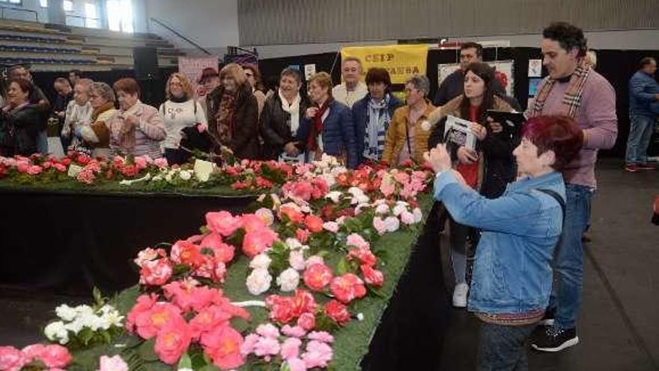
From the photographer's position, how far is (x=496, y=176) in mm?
2971

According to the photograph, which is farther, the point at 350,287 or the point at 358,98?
the point at 358,98

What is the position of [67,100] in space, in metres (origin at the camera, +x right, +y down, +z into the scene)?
(-3.81, -1.24, 8.45)

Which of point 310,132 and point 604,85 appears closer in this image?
point 604,85

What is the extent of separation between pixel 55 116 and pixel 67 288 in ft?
18.7

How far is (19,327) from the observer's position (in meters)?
3.20

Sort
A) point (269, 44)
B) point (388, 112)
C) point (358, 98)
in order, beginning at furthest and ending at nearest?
point (269, 44) → point (358, 98) → point (388, 112)

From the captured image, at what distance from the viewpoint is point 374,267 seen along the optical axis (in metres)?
1.60

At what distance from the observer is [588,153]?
2.48 m

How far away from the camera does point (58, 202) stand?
3.33 meters

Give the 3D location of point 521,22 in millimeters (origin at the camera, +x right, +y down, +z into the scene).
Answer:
(4764, -4049, 14430)

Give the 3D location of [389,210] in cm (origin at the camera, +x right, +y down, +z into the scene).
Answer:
(22, 9, 213)

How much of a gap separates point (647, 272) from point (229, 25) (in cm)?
1484

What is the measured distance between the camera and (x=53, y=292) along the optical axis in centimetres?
352

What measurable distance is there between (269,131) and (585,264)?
246 cm

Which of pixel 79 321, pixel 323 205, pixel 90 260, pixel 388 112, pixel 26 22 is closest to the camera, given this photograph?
pixel 79 321

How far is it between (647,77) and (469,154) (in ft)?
19.1

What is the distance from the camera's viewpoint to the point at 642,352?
2.75m

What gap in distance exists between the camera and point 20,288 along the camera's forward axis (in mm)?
3592

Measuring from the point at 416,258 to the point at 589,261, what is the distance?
2619mm

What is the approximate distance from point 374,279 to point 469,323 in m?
1.79

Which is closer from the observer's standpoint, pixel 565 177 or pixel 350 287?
pixel 350 287

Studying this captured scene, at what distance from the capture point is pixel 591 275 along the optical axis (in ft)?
12.7
